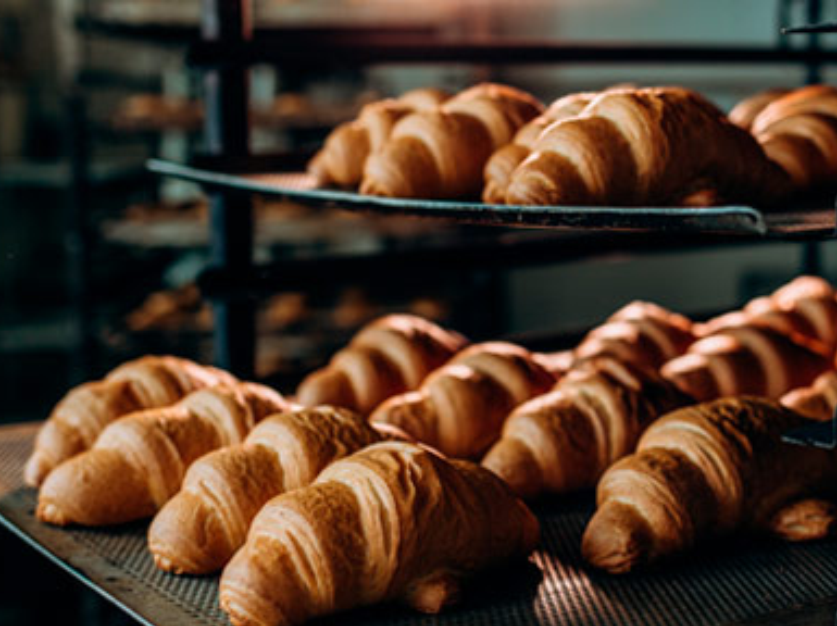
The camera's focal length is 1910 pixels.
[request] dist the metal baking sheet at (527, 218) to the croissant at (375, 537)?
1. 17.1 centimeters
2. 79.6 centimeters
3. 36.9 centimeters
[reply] 1.
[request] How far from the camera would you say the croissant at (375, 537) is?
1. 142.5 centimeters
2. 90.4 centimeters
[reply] 2.
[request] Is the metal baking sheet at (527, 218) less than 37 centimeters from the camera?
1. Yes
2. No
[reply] 2.
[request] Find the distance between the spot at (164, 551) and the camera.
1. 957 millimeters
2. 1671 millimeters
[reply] 1.
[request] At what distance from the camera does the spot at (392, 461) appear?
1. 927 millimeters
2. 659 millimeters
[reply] 1.
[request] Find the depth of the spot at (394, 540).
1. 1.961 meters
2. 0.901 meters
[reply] 2.
